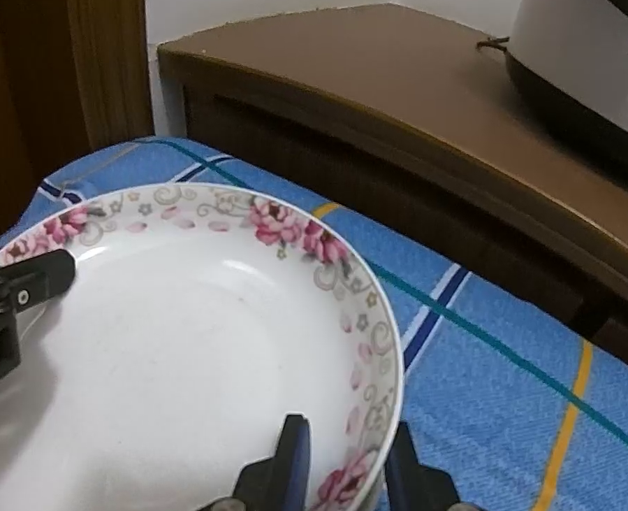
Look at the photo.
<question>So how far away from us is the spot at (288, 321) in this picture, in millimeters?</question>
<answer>165 mm</answer>
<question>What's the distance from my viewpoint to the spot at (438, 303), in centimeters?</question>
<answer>19.3 cm</answer>
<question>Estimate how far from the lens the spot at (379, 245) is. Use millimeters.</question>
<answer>220 mm</answer>
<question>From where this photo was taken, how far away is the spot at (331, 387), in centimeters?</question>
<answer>14.1 cm</answer>
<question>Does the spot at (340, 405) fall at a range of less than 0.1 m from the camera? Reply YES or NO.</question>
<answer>NO</answer>
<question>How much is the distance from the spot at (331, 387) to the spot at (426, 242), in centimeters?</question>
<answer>14.7 cm</answer>
